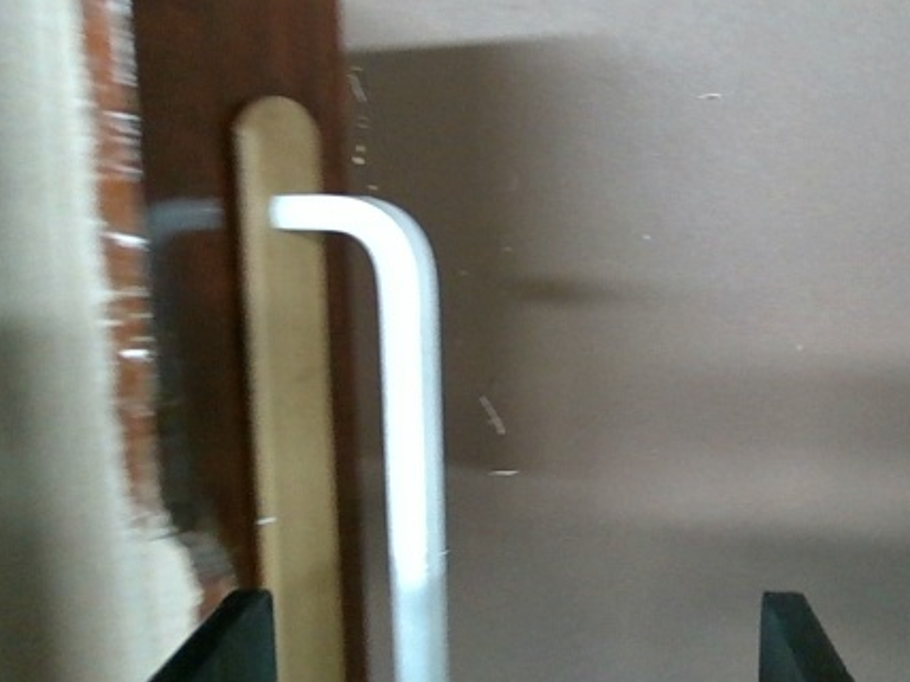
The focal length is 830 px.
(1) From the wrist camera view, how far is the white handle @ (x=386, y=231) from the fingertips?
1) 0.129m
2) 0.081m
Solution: 2) 0.081m
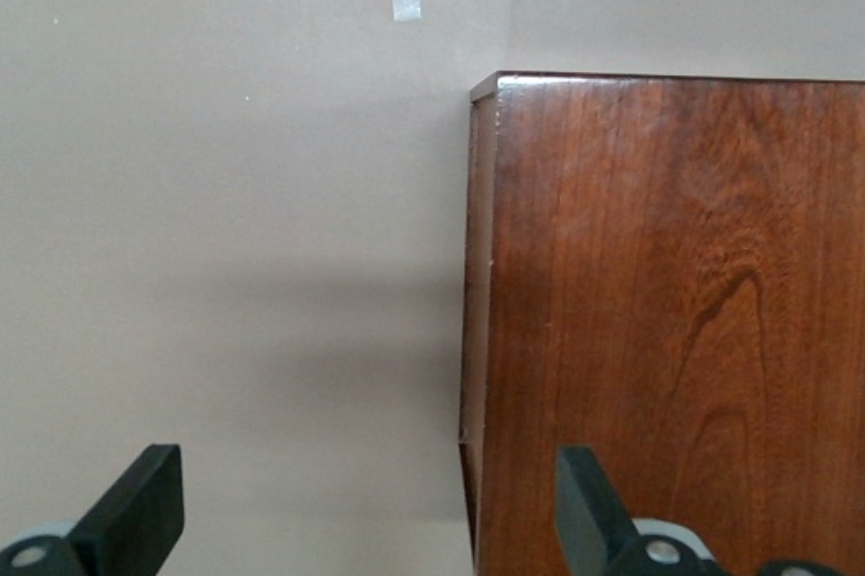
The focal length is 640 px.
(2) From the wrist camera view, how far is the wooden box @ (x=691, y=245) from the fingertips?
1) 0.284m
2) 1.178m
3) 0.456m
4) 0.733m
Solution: 1) 0.284m
